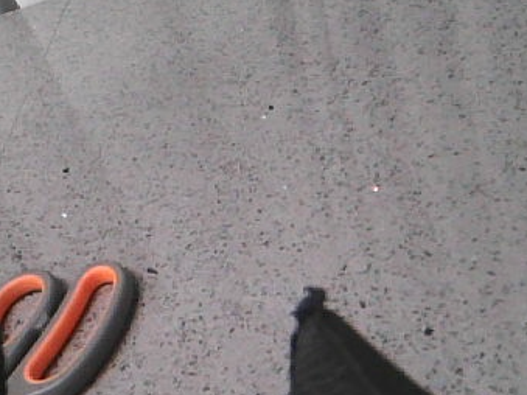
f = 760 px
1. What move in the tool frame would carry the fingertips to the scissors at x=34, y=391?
4.6 cm to the left, 12.2 cm down, 15.7 cm forward
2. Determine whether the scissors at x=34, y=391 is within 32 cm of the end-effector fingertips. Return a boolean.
true
